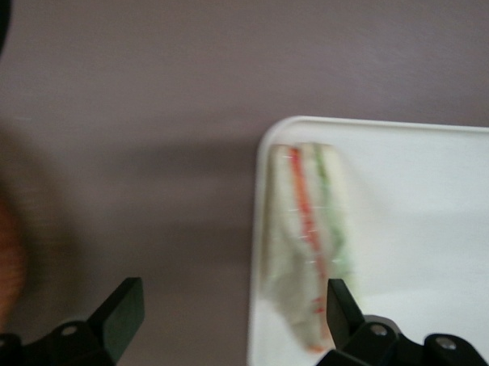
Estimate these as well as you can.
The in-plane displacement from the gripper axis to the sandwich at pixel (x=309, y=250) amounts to 5 centimeters to the right and 2 centimeters down.
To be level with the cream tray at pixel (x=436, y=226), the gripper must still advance 10 centimeters.
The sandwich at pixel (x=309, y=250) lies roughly 11 centimeters from the fingertips.
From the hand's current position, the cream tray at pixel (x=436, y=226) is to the right.
